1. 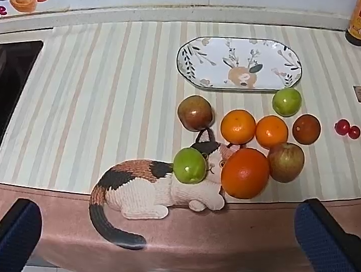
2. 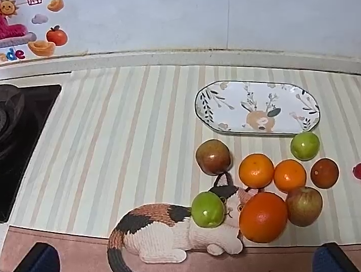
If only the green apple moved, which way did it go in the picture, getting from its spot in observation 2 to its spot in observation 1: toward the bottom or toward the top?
toward the top
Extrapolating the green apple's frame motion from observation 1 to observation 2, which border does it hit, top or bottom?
bottom
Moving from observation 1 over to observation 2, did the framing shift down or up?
up
